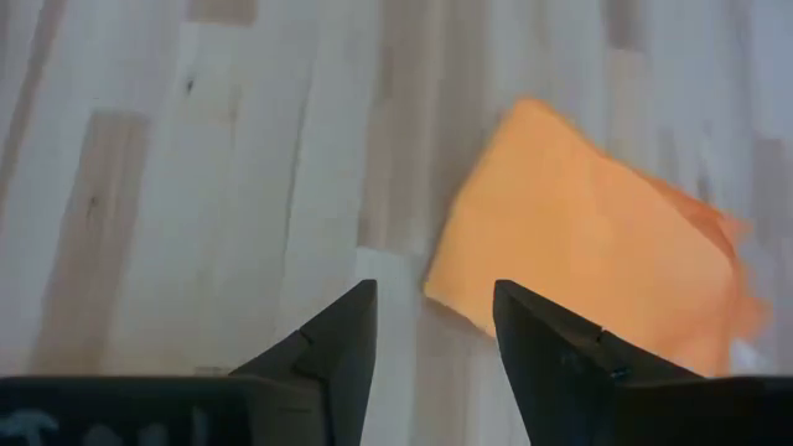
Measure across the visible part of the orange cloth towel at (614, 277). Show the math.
True span ≈ 21.5 cm
Edges: (464, 187), (729, 347)
Span in pixels = √((729 - 464)² + (347 - 187)²) = 310 px
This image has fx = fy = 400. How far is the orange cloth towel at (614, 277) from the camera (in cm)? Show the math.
Depth = focal length × true span / span in pixels = 400 × 21.5 / 310 = 27.7 cm
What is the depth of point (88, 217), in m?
0.243
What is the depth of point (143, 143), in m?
0.255
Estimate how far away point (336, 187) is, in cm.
26.6
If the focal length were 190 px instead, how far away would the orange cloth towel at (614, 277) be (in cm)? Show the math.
Depth = focal length × true span / span in pixels = 190 × 21.5 / 310 = 13.2 cm
